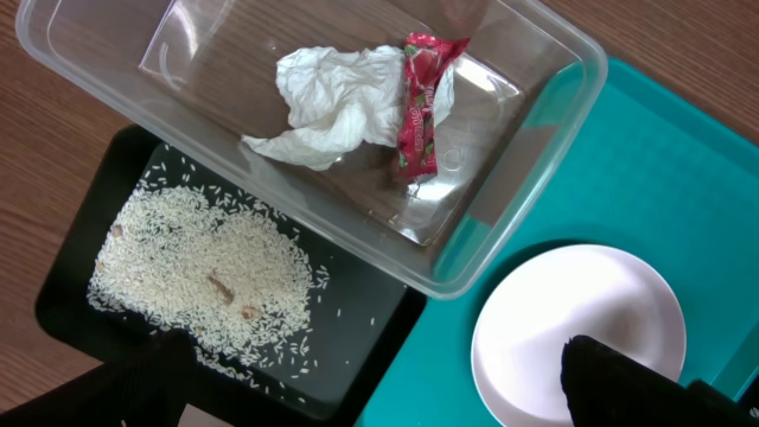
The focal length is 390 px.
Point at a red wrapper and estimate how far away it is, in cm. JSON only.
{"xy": [431, 51], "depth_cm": 29.9}
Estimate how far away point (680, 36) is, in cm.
32.2
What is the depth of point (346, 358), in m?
0.350
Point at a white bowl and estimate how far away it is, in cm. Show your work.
Location: (586, 290)
Edge pixels: (473, 374), (671, 290)
Size in pixels = sqrt((671 - 473)^2 + (374 - 290)^2) = 215 px
Actual size ≈ 19.0 cm
Distance from the camera = focal length * actual size / size in pixels = 390 * 19.0 / 215 = 34.5 cm
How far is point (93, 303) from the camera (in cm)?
33.6
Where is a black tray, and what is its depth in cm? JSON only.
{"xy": [370, 295], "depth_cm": 34.3}
